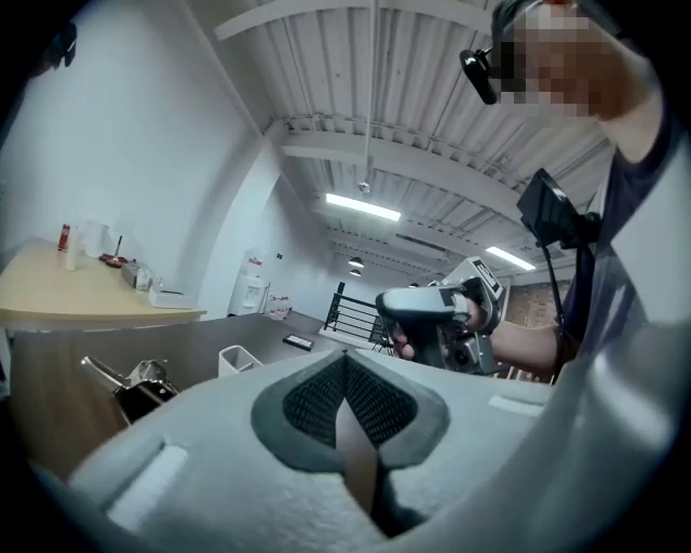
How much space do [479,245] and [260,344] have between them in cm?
463.5

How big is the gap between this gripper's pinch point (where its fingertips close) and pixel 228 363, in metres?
0.413

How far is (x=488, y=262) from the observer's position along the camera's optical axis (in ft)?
10.799

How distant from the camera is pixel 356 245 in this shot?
16.808 ft

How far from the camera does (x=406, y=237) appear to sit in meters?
3.832

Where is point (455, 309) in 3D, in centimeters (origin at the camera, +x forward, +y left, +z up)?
(15.0, -11.4, -3.8)

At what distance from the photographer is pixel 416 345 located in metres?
0.159

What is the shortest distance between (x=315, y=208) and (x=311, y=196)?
0.315 meters

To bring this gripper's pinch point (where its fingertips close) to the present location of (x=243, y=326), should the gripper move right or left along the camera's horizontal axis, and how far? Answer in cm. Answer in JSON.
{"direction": "left", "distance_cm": 53.3}

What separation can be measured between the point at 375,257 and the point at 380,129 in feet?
13.188

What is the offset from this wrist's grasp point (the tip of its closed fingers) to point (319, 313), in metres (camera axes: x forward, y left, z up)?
(5.103, 0.870, -1.292)

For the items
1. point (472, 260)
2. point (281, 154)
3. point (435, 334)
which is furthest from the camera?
point (281, 154)

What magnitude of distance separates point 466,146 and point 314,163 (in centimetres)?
226.0

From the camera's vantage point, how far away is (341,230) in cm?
515.2

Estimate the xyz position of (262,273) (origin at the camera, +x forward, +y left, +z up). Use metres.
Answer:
(2.835, 1.523, -0.022)

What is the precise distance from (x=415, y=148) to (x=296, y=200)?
242.6 cm

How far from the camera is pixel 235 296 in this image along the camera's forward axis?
6.761 ft

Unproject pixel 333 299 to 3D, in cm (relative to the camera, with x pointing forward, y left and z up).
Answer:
(362.5, 27.7, -60.8)

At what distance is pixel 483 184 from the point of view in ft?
5.078

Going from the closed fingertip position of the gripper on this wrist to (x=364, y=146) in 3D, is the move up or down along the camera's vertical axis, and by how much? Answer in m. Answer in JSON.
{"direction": "up", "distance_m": 1.563}

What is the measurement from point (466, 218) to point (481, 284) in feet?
11.131

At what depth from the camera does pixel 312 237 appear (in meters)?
4.622

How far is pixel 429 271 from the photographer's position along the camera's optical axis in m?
5.076

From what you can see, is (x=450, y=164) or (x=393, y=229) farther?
(x=393, y=229)

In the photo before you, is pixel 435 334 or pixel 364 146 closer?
pixel 435 334

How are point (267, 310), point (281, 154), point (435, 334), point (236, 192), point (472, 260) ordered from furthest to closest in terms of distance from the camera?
point (267, 310) → point (281, 154) → point (236, 192) → point (472, 260) → point (435, 334)

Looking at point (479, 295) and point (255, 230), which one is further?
point (255, 230)
